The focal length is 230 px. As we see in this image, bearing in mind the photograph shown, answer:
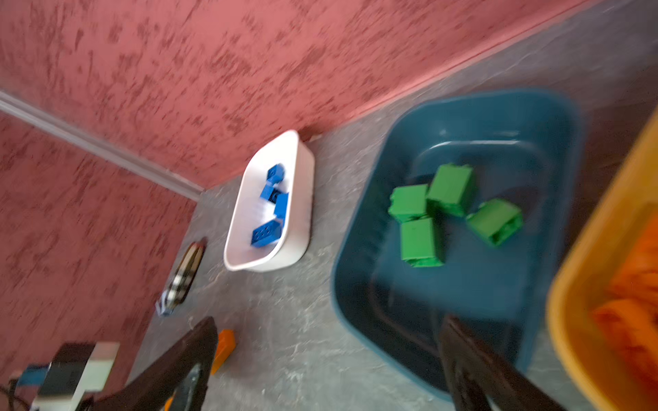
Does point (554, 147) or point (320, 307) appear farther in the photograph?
point (320, 307)

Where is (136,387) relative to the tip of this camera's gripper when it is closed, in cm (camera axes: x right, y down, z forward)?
(-4.9, -0.3, -3.3)

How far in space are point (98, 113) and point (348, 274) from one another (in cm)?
72.6

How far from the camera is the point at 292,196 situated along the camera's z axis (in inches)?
14.18

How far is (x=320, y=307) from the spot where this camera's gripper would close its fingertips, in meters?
0.242

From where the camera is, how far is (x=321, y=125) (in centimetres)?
51.0

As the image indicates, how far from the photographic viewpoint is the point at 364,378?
0.248 m

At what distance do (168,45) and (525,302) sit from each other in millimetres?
575

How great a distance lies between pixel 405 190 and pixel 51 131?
35.30 inches

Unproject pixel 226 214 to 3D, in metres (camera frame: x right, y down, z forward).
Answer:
(-0.271, 0.039, 0.636)

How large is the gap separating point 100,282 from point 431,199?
2.804 feet

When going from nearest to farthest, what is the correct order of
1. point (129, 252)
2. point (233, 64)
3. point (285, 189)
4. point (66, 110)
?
1. point (233, 64)
2. point (285, 189)
3. point (66, 110)
4. point (129, 252)

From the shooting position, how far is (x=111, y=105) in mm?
542

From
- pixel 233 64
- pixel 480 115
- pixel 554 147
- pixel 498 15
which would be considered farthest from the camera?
pixel 233 64

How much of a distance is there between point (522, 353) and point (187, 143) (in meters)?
0.739

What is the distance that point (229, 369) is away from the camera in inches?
14.99

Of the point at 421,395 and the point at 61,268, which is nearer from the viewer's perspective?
the point at 421,395

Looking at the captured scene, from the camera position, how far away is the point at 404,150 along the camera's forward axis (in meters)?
0.295

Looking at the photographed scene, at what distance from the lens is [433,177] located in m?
0.287

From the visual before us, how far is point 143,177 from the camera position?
0.760 metres

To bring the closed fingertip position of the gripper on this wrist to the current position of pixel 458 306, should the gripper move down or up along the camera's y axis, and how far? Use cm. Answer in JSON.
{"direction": "down", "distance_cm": 4.4}

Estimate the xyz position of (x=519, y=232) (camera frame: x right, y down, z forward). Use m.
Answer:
(0.177, 0.028, 0.210)

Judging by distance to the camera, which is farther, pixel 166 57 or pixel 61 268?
pixel 61 268

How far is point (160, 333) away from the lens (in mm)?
585

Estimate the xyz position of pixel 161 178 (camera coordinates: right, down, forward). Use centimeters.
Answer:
(-55.3, -6.6, 78.1)

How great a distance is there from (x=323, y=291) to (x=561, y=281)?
9.83 inches

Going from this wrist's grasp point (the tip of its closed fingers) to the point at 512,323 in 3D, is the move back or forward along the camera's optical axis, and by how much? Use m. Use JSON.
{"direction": "forward", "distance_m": 0.094}
